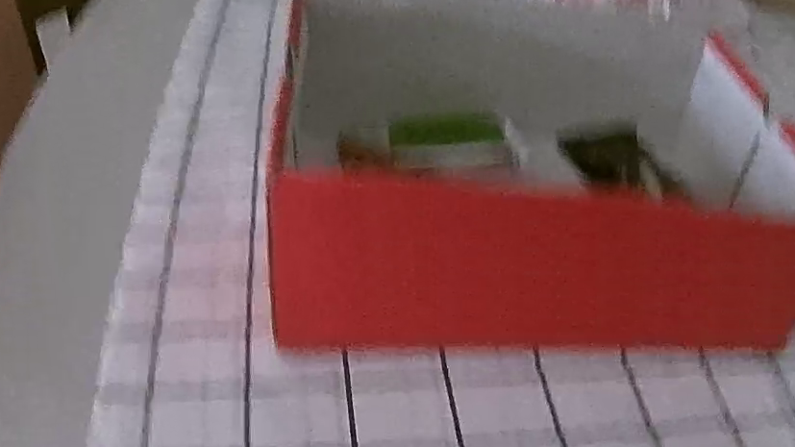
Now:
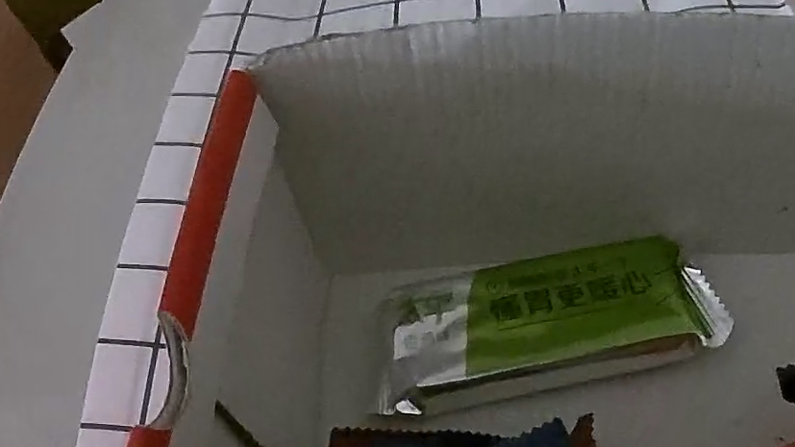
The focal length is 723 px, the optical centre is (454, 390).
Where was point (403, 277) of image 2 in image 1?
[347, 135]
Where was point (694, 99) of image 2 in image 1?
[515, 39]
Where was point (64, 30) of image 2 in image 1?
[46, 27]
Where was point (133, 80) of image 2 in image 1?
[138, 46]
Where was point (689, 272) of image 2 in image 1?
[509, 132]
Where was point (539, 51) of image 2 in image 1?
[445, 6]
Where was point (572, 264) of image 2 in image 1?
[446, 124]
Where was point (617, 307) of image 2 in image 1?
[472, 140]
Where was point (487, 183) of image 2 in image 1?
[406, 77]
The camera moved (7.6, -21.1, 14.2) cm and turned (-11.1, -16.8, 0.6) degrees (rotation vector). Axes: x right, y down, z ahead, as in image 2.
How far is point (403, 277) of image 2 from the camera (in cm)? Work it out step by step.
Match in image 1: (347, 135)
Lens distortion: too large to triangulate
Depth by eye ≈ 27.5 cm
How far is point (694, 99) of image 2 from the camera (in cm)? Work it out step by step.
Match in image 1: (515, 39)
Lens distortion: too large to triangulate
Depth by eye ≈ 20.3 cm
